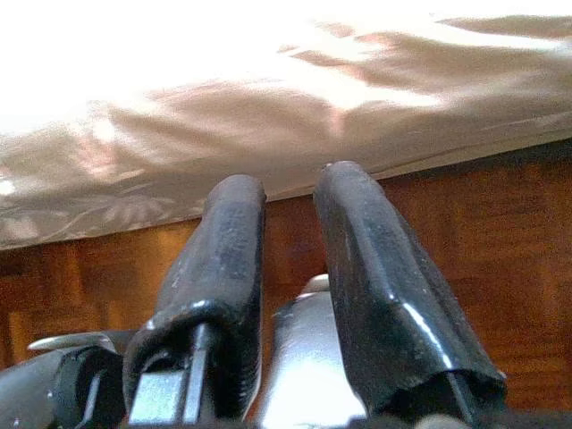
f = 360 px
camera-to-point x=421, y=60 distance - 248 mm
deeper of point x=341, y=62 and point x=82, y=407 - point x=82, y=407
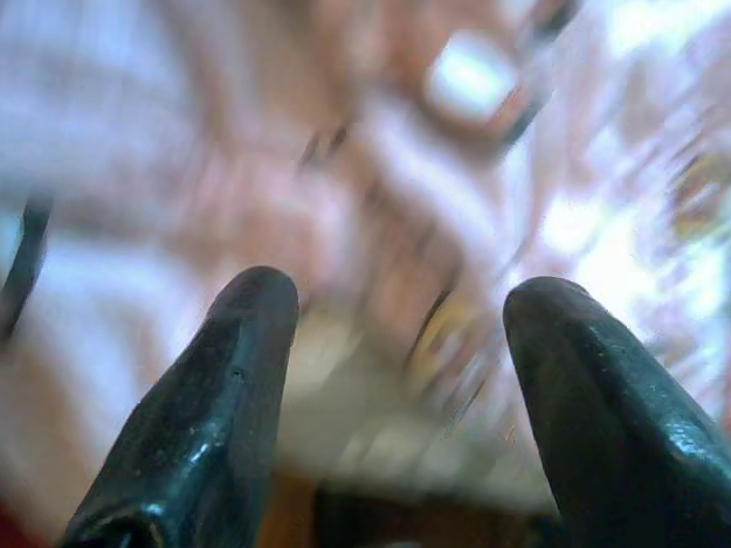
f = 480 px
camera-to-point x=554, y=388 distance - 78 mm
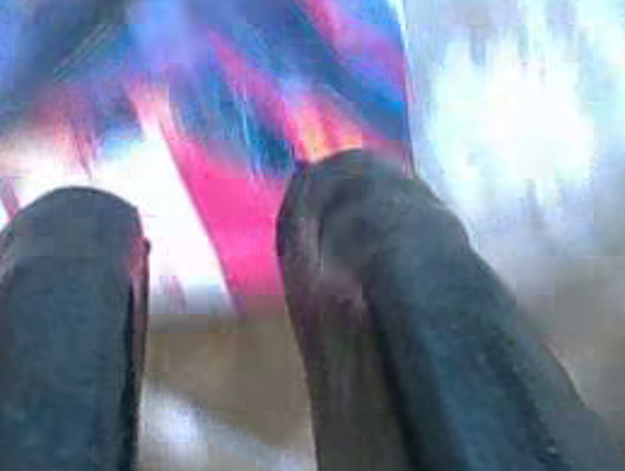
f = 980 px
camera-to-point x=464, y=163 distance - 269 mm
